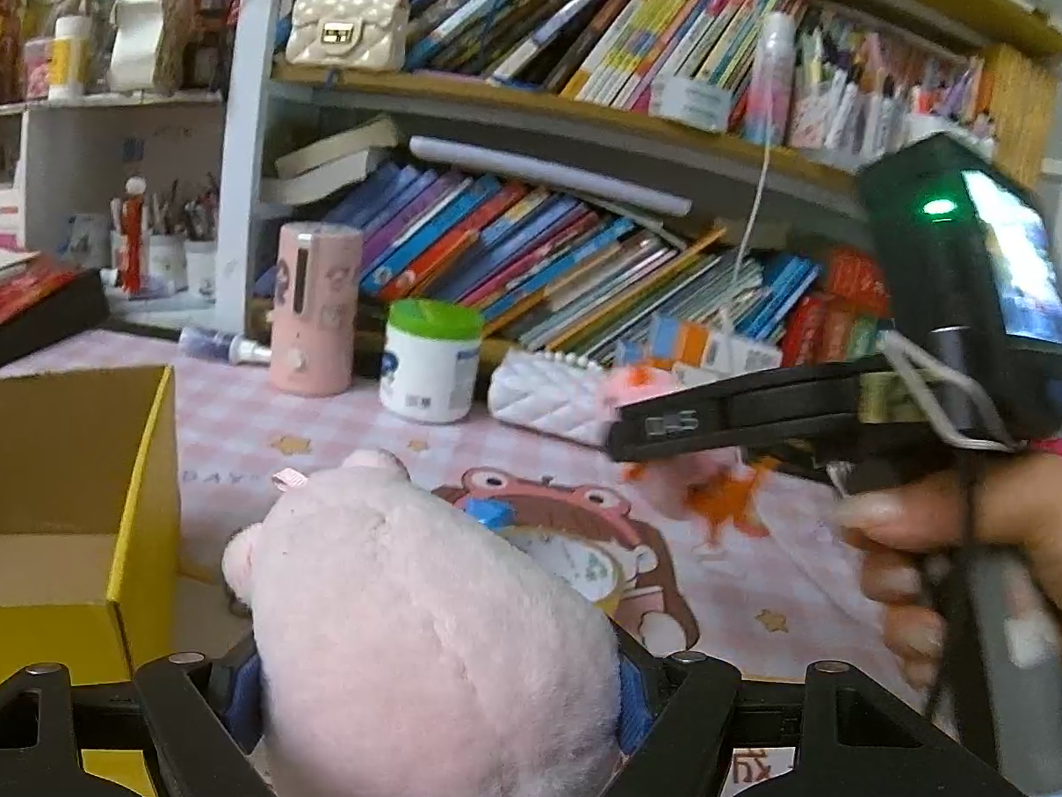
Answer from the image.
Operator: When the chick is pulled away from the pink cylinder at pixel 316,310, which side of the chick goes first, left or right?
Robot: Right.
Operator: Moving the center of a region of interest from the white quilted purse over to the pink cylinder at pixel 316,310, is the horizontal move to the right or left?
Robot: Left.
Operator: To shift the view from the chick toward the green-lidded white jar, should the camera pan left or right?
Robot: Left.
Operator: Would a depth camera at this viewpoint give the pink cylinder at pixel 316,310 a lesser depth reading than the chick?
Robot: No.
